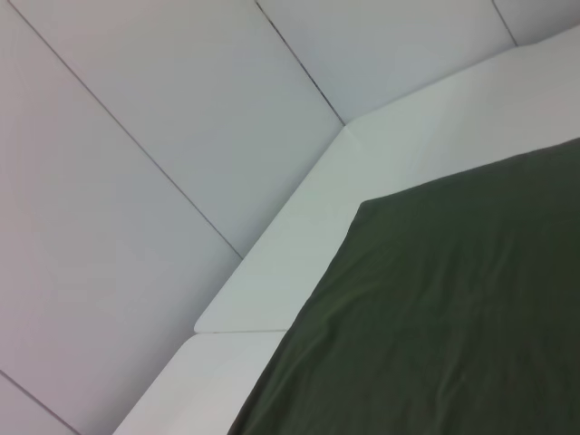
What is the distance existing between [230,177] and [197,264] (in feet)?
0.563

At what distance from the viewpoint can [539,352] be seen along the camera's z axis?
0.409 meters

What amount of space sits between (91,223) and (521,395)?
0.674m

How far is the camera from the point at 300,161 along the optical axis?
3.602 feet

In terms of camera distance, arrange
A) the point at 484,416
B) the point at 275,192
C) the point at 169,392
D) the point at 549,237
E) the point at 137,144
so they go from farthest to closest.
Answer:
1. the point at 275,192
2. the point at 137,144
3. the point at 169,392
4. the point at 549,237
5. the point at 484,416

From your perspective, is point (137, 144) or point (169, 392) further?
point (137, 144)

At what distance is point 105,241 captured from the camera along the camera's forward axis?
86.4 centimetres

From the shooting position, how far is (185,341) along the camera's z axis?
917 millimetres

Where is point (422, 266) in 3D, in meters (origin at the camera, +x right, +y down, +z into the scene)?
(0.137, 0.051, 0.590)

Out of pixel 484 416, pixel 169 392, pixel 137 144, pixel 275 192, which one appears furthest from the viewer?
pixel 275 192

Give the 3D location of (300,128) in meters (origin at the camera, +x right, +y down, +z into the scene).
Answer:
(0.010, -0.183, 1.102)

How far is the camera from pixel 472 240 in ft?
1.866

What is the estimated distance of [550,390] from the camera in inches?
14.94

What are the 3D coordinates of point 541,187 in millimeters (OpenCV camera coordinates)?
(251, -33, 564)

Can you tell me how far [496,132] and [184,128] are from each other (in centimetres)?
51.5

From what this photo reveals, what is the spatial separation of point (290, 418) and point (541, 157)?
15.15 inches

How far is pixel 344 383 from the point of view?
0.524 meters

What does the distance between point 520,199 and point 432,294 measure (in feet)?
0.455

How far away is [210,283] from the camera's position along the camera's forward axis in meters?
0.962

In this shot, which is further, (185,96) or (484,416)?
(185,96)

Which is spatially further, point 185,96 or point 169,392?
point 185,96

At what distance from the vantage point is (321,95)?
113.4 centimetres

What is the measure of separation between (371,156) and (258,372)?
44.8 cm
